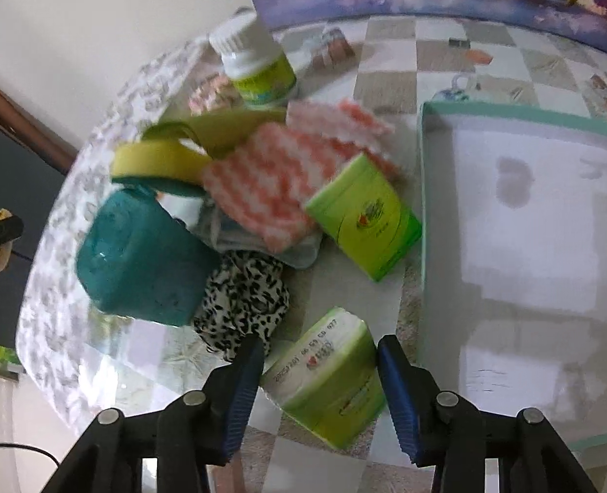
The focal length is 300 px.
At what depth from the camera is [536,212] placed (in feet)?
0.527

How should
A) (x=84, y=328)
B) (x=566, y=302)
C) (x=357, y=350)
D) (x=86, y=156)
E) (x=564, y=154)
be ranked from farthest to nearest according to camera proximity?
(x=86, y=156) → (x=84, y=328) → (x=564, y=154) → (x=566, y=302) → (x=357, y=350)

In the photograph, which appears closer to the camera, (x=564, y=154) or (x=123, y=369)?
(x=564, y=154)

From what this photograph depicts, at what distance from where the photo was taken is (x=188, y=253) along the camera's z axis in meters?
0.197

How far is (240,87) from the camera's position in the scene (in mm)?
255

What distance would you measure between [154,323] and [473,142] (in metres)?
0.307

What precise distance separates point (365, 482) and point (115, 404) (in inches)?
9.43

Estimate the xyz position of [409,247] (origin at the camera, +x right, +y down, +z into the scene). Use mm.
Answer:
(64, 1, 174)

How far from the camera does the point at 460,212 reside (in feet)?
0.594

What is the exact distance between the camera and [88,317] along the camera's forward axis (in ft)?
0.909

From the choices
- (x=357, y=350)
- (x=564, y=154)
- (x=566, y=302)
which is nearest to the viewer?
(x=357, y=350)

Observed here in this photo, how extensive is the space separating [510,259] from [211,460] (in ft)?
0.623

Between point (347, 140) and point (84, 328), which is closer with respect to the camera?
point (347, 140)

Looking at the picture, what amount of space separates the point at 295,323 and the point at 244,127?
0.464ft

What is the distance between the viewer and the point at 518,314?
145 millimetres

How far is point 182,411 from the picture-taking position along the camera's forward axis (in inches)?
2.65

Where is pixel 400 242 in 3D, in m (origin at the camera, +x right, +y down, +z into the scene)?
(0.057, -0.003, 0.171)

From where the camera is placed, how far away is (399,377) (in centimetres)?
8.4

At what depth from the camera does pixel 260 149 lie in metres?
0.202

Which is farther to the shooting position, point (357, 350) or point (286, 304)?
point (286, 304)

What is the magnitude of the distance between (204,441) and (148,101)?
1.732ft

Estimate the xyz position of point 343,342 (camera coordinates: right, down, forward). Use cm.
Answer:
(1.5, 3.6, 10.8)

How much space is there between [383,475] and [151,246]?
0.196 metres
